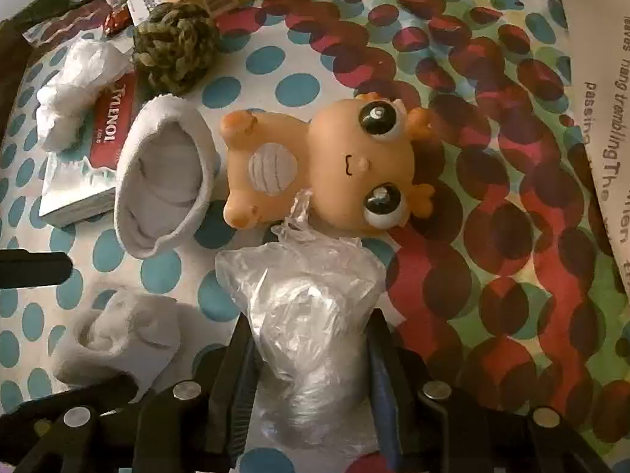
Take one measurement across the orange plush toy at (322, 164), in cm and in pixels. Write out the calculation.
Actual size ≈ 6.8 cm
Edge pixels: (227, 168), (414, 161)
Size in pixels = sqrt((414 - 227)^2 + (168 - 161)^2) = 187 px
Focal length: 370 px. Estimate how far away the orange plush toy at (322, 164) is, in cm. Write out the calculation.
Depth = focal length * actual size / size in pixels = 370 * 6.8 / 187 = 13.5 cm
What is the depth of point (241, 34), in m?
0.217
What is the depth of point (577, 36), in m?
0.165
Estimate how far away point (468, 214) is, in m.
0.151
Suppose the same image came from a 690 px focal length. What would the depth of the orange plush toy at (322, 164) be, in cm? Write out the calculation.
Depth = focal length * actual size / size in pixels = 690 * 6.8 / 187 = 25.1 cm
